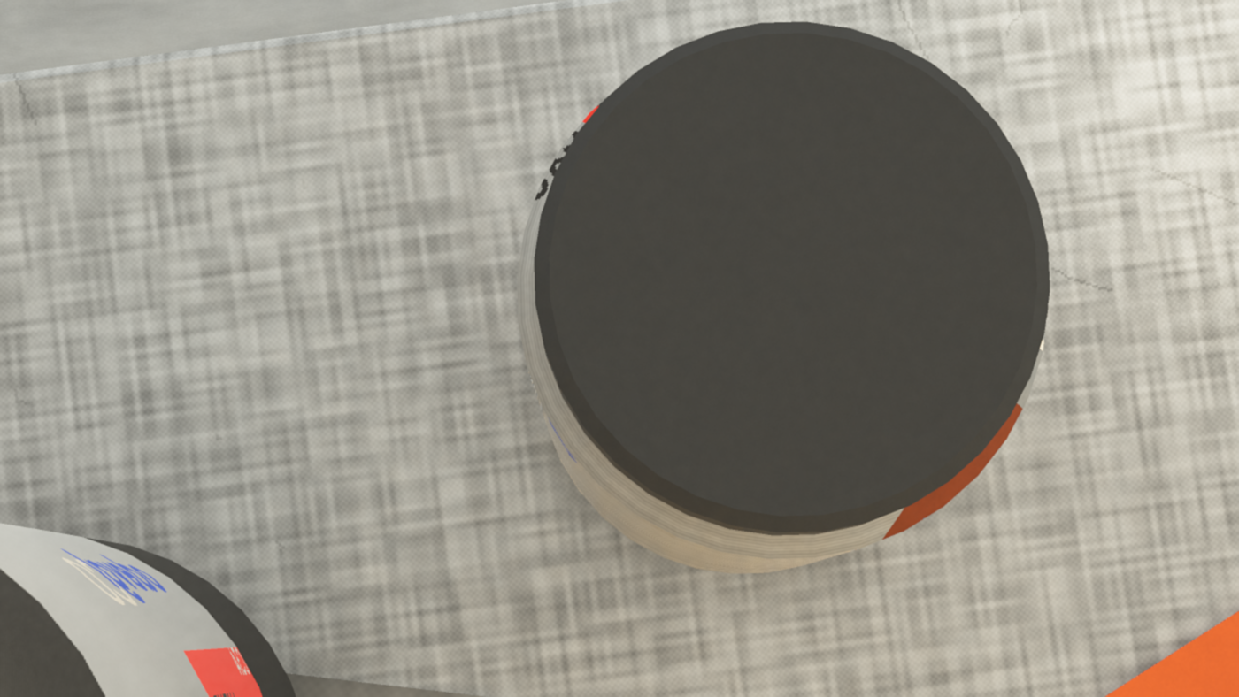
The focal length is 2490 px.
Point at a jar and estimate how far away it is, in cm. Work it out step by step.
Pixel: (781, 296)
Endpoints: (530, 376), (1039, 206)
Apparent span = √((1039 - 530)² + (376 - 206)²) = 537 px
Real span ≈ 7.1 cm
Depth = focal length · real span / apparent span = 2490 · 7.1 / 537 = 32.9 cm
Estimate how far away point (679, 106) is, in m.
0.318
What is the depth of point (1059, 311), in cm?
44.5
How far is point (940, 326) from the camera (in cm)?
31.5
